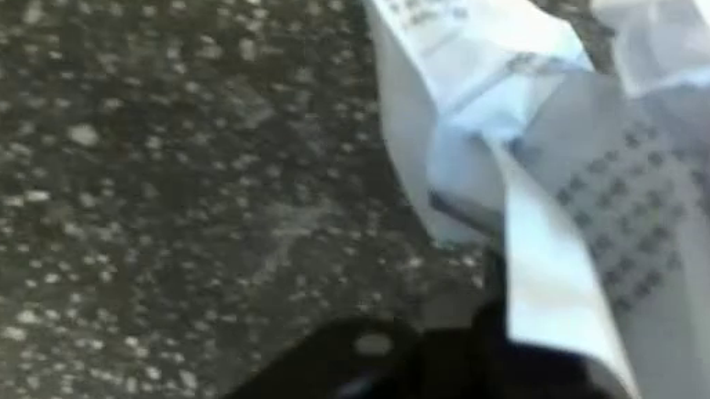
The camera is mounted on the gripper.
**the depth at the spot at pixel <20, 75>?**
around 20.5 cm

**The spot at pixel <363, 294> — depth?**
around 22.0 cm

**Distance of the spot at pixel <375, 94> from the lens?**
around 20.8 cm

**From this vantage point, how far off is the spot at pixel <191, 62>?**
around 20.5 cm

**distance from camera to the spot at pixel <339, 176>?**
around 21.3 cm

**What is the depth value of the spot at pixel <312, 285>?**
around 21.9 cm

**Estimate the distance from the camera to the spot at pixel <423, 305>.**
around 22.1 cm

